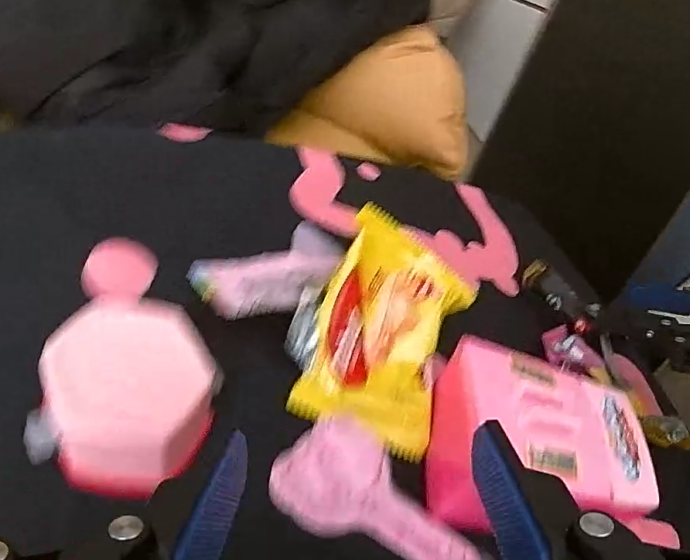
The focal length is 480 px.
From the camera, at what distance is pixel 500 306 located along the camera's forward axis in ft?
1.074

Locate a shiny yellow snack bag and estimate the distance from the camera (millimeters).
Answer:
(377,345), 226 millimeters

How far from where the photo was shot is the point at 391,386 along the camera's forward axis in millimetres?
215

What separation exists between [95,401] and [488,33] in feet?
8.871

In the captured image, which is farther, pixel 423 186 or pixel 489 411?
pixel 423 186

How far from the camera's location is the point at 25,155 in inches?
10.35

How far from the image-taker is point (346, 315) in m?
0.223

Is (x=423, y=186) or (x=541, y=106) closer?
(x=423, y=186)

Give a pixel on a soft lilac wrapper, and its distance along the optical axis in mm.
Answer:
(353, 500), 175 mm

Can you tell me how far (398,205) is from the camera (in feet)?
1.268

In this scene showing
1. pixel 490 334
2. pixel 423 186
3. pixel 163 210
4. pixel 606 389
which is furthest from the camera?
pixel 423 186

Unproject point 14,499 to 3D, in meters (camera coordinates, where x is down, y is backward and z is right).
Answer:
(0.074, -0.124, -0.118)

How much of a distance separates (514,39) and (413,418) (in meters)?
2.400

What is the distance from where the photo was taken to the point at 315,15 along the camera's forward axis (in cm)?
43.6

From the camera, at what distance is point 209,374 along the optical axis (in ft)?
0.530

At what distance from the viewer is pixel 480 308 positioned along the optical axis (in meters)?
0.317

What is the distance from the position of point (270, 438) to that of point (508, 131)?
76.5 cm

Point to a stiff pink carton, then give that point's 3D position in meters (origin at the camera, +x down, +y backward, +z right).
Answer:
(547, 445), at (0.065, -0.169, 0.081)

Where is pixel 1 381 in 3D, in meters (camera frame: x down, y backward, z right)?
(0.038, -0.154, -0.142)

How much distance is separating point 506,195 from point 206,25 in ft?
1.800
